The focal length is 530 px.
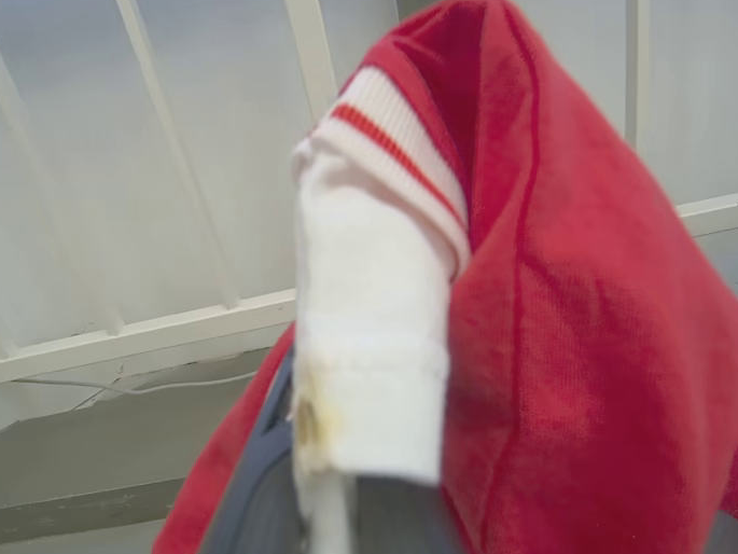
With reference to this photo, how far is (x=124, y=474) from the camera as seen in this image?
2.480 ft

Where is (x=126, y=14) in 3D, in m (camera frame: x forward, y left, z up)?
(0.622, 0.291, 0.317)

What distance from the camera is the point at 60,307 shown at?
3.262 ft

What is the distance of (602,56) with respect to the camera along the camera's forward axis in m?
0.877

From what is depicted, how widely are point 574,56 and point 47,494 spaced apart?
1066mm

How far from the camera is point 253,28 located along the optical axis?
852mm

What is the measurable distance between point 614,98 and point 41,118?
37.64 inches

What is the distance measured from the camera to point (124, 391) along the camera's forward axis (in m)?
0.980

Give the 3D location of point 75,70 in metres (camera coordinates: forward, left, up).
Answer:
(0.849, 0.489, 0.347)

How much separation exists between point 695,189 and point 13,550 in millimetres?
1245

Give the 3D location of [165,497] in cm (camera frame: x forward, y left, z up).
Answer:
(73.6, 30.1, -32.8)

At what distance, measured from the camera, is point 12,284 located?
0.932 m

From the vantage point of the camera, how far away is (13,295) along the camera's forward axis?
0.938m

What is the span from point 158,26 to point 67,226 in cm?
36.6

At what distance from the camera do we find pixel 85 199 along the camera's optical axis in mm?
934

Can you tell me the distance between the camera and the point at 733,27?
0.828 metres

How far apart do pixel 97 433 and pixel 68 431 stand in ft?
0.239

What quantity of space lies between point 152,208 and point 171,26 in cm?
31.1
